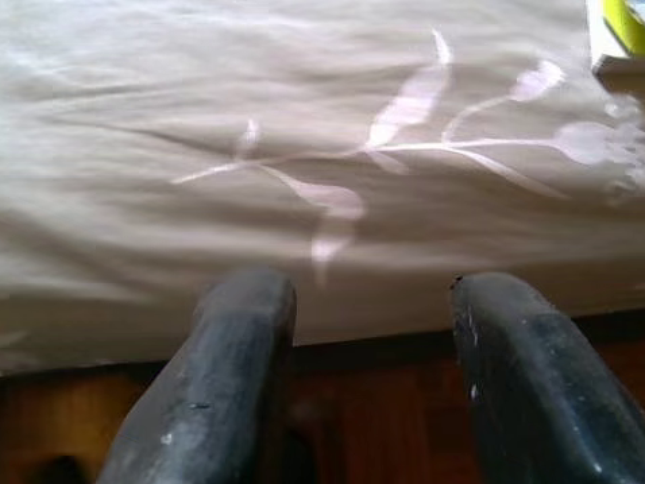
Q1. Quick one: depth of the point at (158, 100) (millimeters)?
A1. 289 mm.

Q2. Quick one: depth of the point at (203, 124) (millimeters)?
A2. 286 mm.

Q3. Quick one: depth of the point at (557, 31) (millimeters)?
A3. 287 mm.

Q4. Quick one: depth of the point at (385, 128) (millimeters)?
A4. 282 mm.

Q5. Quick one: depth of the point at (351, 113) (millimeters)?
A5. 284 mm.

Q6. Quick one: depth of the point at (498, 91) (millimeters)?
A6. 283 mm.

